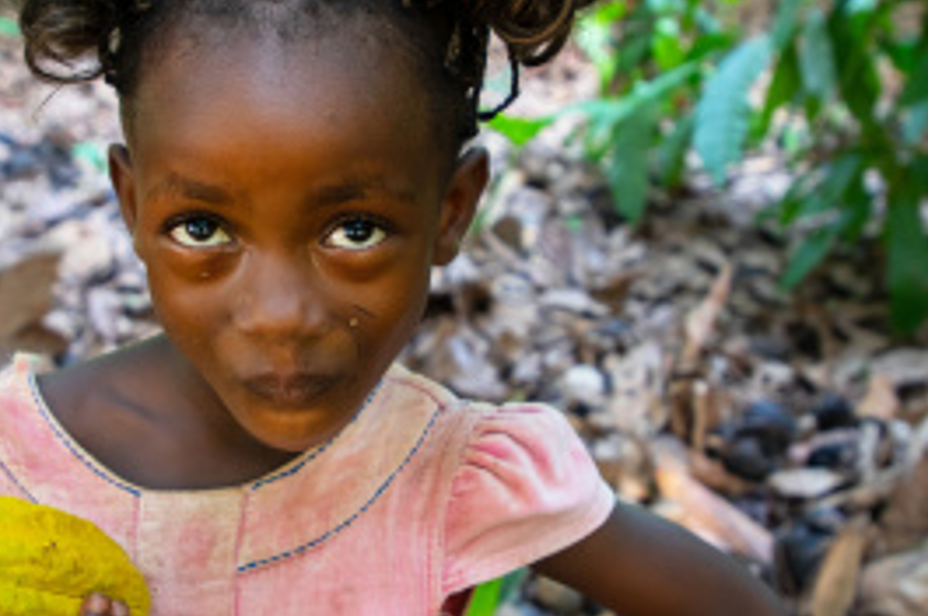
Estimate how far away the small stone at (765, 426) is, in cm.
266.0
